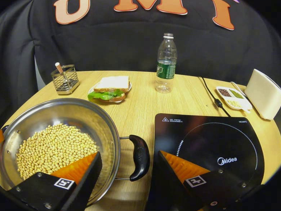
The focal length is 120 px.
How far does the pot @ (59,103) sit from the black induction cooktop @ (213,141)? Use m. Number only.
0.334
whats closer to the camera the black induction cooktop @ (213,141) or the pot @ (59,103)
black induction cooktop
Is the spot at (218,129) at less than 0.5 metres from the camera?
yes
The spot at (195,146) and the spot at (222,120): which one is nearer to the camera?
spot at (195,146)
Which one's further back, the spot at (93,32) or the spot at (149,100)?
spot at (93,32)
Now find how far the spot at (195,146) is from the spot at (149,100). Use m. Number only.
0.225
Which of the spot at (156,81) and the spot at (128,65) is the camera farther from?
spot at (128,65)
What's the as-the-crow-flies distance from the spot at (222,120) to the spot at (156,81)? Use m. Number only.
0.260
